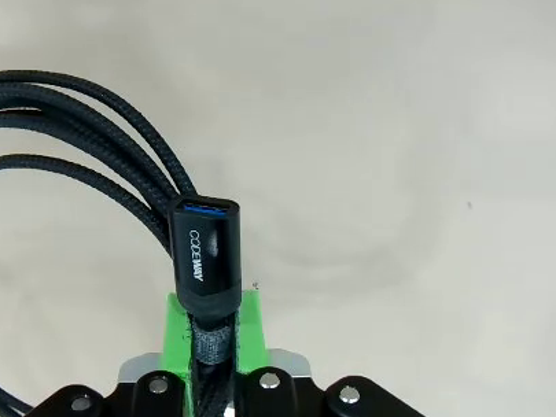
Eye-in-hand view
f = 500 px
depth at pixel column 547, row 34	24 centimeters.
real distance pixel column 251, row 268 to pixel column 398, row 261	8 centimeters.
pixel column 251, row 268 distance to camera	28 centimeters.
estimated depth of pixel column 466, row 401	31 centimeters.
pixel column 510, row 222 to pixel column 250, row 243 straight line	15 centimeters.
